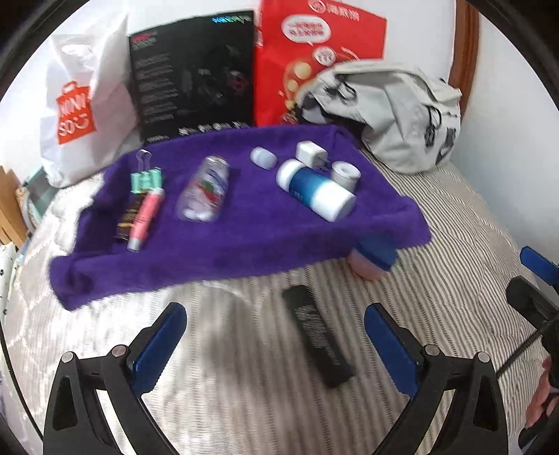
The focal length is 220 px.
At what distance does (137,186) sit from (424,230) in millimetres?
347

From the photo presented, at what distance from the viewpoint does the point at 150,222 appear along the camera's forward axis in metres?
0.195

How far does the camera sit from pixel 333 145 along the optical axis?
0.288m

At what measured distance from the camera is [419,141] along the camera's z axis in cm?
23.8

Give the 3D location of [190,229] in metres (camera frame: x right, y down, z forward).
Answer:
(-0.083, -0.013, 0.196)

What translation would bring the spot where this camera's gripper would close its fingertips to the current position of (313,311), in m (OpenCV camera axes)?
(0.026, 0.014, 0.013)

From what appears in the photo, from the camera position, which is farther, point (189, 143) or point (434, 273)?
point (189, 143)

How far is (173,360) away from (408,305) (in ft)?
0.637

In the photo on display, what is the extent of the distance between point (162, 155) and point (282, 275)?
24.4 cm

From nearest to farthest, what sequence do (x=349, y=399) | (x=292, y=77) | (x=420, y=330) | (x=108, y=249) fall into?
1. (x=349, y=399)
2. (x=420, y=330)
3. (x=108, y=249)
4. (x=292, y=77)

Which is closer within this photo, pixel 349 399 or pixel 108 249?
pixel 349 399

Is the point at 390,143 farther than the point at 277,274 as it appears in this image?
Yes

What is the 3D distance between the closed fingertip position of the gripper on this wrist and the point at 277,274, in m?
0.044

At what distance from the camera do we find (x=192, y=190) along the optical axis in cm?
17.6

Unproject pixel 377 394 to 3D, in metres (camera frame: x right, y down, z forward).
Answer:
(0.071, 0.106, 0.110)

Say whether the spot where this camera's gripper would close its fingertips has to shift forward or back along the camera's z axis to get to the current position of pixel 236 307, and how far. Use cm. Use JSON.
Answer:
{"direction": "forward", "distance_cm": 2.4}

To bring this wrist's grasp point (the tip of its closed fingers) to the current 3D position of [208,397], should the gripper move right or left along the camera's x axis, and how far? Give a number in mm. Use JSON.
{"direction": "left", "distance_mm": 45}

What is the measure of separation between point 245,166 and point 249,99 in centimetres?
14.9

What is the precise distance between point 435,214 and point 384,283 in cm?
16.0

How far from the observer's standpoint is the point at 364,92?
0.753ft

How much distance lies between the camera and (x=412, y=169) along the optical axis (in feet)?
0.914

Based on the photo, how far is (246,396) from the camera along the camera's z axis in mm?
113

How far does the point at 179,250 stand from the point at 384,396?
182 mm

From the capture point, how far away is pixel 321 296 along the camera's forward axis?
16.3cm

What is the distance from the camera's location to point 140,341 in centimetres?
6.9

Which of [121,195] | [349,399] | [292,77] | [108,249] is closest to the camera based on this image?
[349,399]

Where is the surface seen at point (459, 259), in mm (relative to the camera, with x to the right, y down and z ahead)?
(220, 20, 187)
